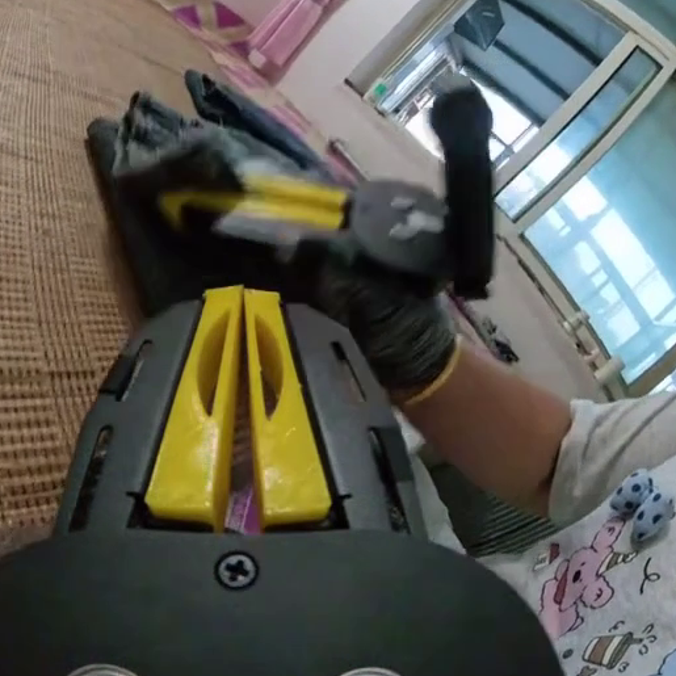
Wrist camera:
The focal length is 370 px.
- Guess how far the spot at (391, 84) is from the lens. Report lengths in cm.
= 194
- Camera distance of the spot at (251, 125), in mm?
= 763
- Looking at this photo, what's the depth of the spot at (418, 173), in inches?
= 70
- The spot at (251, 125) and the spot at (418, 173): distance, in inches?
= 49
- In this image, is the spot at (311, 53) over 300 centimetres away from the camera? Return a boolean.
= False
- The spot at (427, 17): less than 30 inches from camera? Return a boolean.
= False
